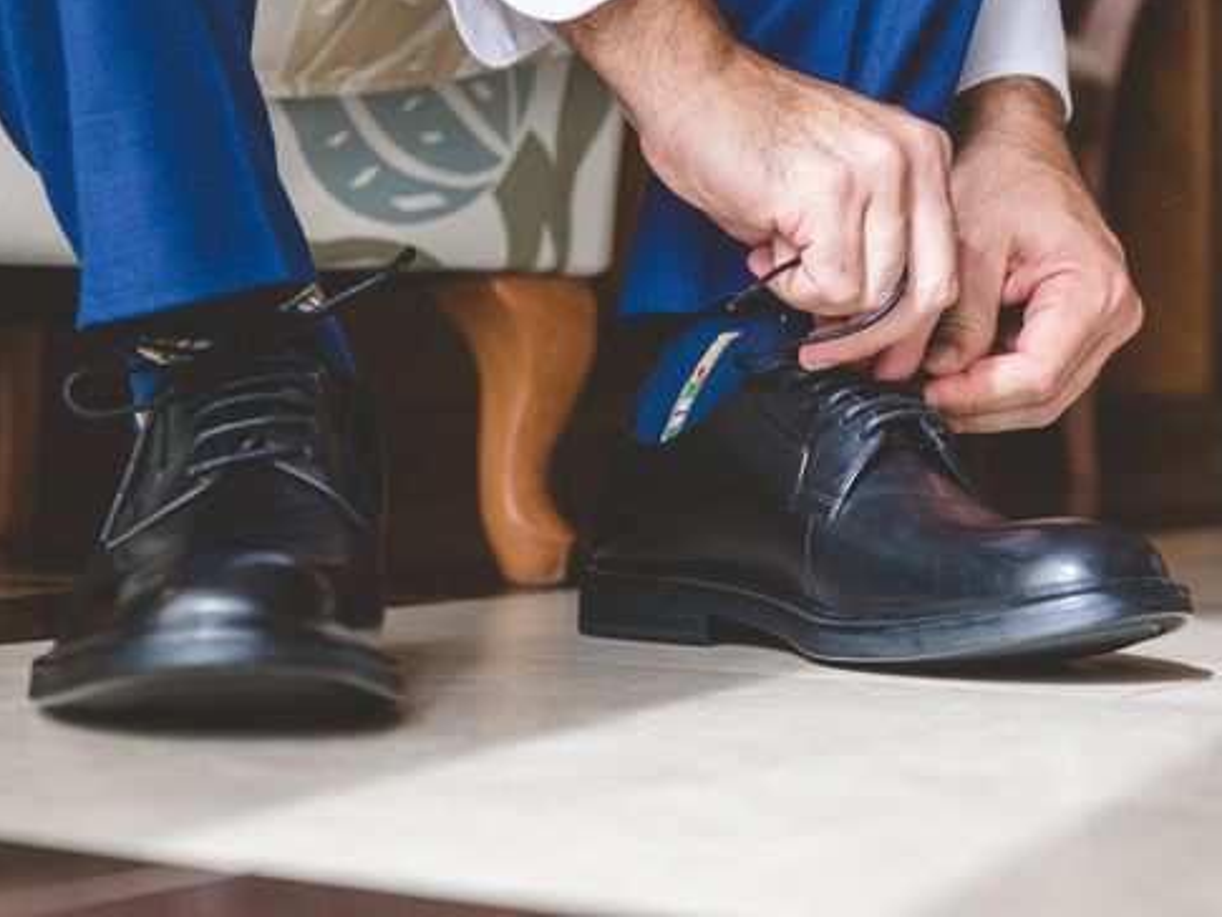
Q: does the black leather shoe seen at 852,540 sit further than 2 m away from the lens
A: no
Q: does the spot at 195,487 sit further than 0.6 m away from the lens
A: yes
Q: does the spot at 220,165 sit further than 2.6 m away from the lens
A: no
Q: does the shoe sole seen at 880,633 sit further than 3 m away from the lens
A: no
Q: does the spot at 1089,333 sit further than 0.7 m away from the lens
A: yes
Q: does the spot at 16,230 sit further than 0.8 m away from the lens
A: yes
